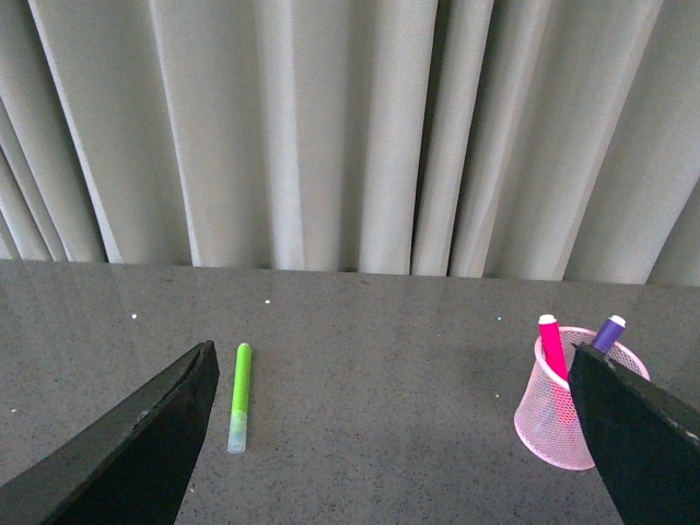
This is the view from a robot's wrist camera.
Tell me how much farther the gripper must advance to line up with the purple pen. Tell me briefly.
=> I'd say 7.5 inches.
Tell me whether the purple pen is left or right of the end effector. Tell me briefly.
=> The answer is right.
